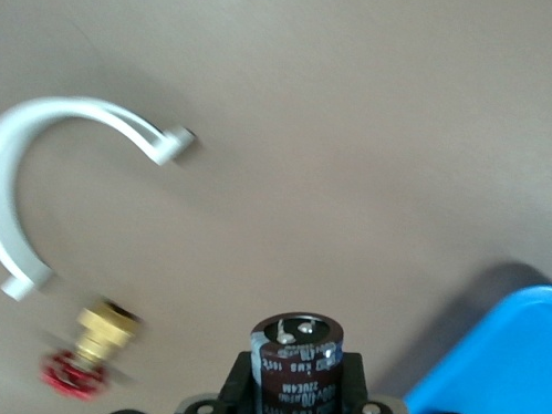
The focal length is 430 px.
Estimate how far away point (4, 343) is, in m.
0.383
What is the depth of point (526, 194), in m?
0.314
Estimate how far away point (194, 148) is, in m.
0.319
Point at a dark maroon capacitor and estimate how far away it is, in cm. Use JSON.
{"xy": [295, 356], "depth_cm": 12.6}
